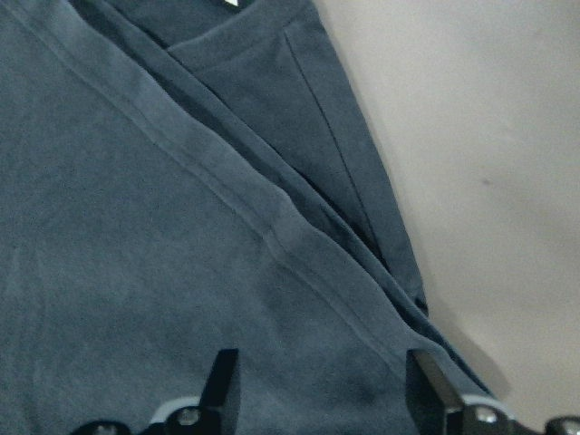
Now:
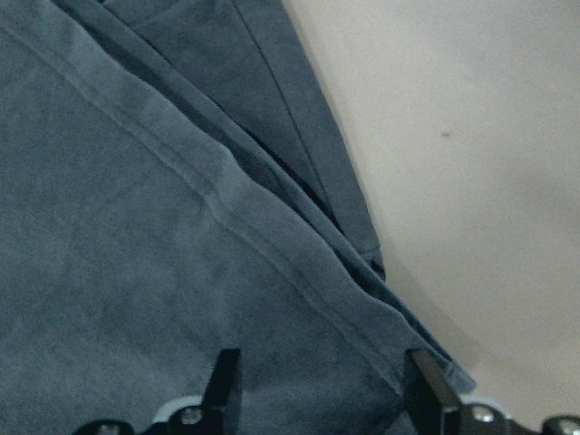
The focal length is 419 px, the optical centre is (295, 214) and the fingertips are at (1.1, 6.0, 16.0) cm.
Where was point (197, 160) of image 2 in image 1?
[256, 202]
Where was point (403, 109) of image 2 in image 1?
[447, 157]
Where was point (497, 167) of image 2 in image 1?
[534, 214]
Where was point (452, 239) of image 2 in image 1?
[493, 282]
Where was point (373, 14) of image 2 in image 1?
[420, 66]
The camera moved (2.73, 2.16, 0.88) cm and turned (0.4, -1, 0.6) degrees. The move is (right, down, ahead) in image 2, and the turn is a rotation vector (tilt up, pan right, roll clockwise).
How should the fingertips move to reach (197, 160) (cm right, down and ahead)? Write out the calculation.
Match in image 1: (256, 202)
Lens distortion: small
With the camera's turn undone = (256, 202) rotated by (-0.4, 1, -0.6) degrees = (263, 205)
Parallax in x = 263 - 197 = 66 px
Pixels from centre = 263 - 295 = -32 px
Depth = (focal length × move right - pixels from centre × move ahead) / parallax = (419 × 2.73 - (-32) × 0.88) / 66 = (1143.87 - (-28.16)) / 66 = 1172.03 / 66 = 17.8 cm
Right of the camera = (x - centre x) × depth / focal length = (197 - 295) × 17.8 / 419 = -4.2 cm
Down from the camera = (y - centre y) × depth / focal length = (160 - 214) × 17.8 / 419 = -2.3 cm
From the fingertips = (right, down, depth) - fingertips = (-4.2, -2.3, 17.8) - (1.1, 6.0, 16.0) = (-5.3, -8.3, 1.8) cm
If I closed now, would that point be between the fingertips? no
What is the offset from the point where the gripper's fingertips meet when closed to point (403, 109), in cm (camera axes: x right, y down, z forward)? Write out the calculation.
Match in image 1: (447, 157)
Lens distortion: small
With the camera's turn undone = (447, 157) rotated by (-0.4, 1, -0.6) degrees = (455, 158)
Parallax in x = 455 - 403 = 52 px
Pixels from centre = 455 - 295 = 160 px
Depth = (focal length × move right - pixels from centre × move ahead) / parallax = (419 × 2.73 - 160 × 0.88) / 52 = (1143.87 - 140.8) / 52 = 1003.07 / 52 = 19.3 cm
Right of the camera = (x - centre x) × depth / focal length = (403 - 295) × 19.3 / 419 = 5.0 cm
Down from the camera = (y - centre y) × depth / focal length = (109 - 214) × 19.3 / 419 = -4.8 cm
From the fingertips = (right, down, depth) - fingertips = (5.0, -4.8, 19.3) - (1.1, 6.0, 16.0) = (3.9, -10.8, 3.3) cm
If I closed now, would that point be between the fingertips? no
